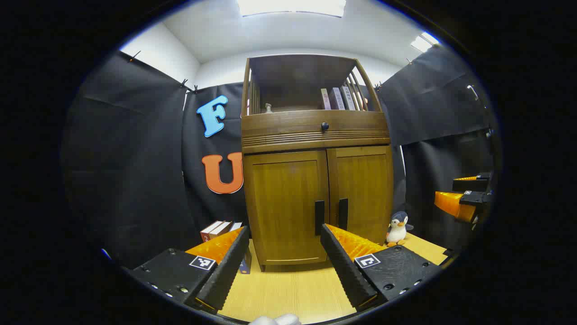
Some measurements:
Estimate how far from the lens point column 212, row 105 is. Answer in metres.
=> 0.885 m
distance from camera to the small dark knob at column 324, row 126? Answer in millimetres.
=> 421 mm
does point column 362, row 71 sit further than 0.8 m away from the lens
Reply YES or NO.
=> NO
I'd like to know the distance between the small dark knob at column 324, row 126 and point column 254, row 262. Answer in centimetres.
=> 74.2 cm
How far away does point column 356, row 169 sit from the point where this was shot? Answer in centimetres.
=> 44.1 cm
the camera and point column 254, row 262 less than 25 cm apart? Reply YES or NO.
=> NO
